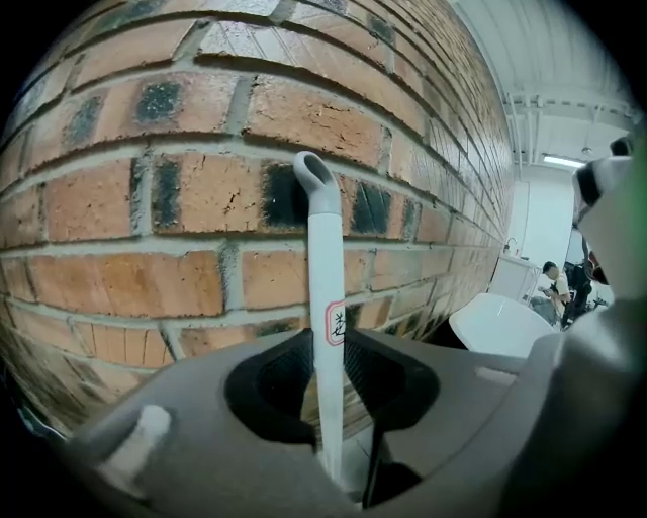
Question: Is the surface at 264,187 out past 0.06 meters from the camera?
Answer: Yes.

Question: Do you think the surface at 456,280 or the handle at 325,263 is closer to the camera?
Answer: The handle at 325,263.

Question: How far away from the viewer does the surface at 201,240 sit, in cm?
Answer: ~7.9 centimeters.

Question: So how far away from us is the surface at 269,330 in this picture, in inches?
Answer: ~4.8 inches.

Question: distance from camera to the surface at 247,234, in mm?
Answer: ~91 millimeters.

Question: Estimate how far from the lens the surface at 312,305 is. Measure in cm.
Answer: ~10.2 centimeters.

